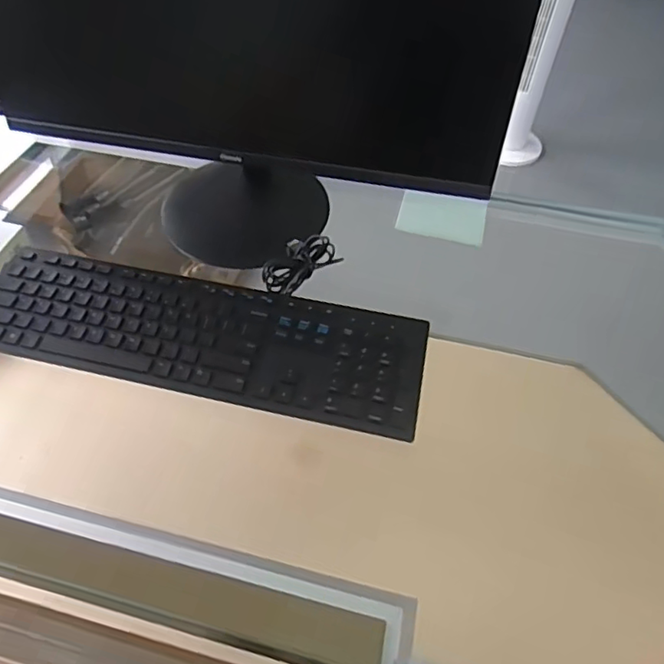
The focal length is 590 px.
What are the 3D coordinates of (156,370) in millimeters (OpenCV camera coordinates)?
(-159, 34, 529)

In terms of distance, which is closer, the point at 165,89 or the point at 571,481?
the point at 571,481

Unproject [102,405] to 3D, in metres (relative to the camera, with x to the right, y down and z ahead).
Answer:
(-0.346, 0.110, 0.878)

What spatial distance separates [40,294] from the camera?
22.69 inches

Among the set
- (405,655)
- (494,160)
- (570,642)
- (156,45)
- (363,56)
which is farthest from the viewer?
(363,56)

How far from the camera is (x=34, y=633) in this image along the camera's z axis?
2.372 feet

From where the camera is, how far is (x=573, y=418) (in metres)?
0.852

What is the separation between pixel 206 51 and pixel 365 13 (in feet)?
1.004

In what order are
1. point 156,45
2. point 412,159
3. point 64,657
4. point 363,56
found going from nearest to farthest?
point 64,657 → point 156,45 → point 363,56 → point 412,159

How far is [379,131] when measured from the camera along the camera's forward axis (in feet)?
3.998

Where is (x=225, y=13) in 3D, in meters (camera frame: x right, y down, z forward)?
(-0.193, -0.574, 1.008)

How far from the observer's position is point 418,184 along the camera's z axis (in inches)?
23.57

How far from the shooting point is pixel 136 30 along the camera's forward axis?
98.8cm

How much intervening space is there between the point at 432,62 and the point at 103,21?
609 millimetres

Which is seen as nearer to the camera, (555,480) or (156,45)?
(555,480)

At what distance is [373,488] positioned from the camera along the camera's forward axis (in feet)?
2.961

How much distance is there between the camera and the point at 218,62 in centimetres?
107.1

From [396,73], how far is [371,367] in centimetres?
81.5

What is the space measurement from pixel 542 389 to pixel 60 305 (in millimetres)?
639

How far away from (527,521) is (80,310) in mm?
669

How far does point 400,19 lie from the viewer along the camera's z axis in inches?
41.86

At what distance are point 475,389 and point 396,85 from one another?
651 mm

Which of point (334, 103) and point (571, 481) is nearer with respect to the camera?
point (571, 481)
